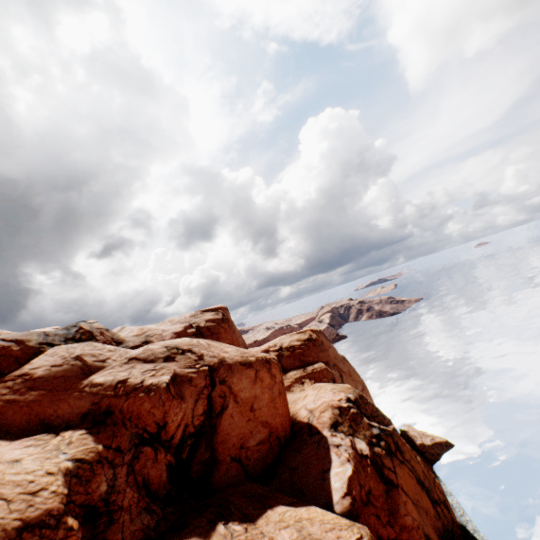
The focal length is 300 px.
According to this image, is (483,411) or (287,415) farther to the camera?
(483,411)

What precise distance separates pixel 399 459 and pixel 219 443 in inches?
598

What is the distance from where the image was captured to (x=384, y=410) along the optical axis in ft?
185

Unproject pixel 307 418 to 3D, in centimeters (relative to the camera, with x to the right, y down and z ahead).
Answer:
(351, 1430, 2866)

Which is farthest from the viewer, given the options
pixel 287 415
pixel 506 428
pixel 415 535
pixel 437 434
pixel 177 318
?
pixel 437 434

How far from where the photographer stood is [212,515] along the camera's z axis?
16.1 meters

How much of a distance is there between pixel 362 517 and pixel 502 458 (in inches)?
1101

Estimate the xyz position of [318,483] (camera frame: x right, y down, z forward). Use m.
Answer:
(3.41, 15.53, 21.65)

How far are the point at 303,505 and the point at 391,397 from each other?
4837 centimetres

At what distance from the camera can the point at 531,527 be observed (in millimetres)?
27555

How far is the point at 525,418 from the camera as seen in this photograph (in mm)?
41905

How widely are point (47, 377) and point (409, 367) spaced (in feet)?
239

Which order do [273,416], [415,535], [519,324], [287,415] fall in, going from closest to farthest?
[415,535] → [273,416] → [287,415] → [519,324]

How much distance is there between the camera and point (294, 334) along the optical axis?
52.2 m

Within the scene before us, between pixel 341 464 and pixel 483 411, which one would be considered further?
pixel 483 411

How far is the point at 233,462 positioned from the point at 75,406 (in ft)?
40.9

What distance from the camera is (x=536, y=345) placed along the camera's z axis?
202 feet

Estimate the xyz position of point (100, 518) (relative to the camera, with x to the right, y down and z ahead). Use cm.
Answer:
(-891, 1314, 1533)

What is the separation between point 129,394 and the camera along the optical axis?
20.3 m

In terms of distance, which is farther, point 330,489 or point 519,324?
point 519,324

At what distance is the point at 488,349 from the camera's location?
67.4 meters

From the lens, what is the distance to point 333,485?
2061 cm

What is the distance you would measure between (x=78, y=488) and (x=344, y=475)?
16354mm
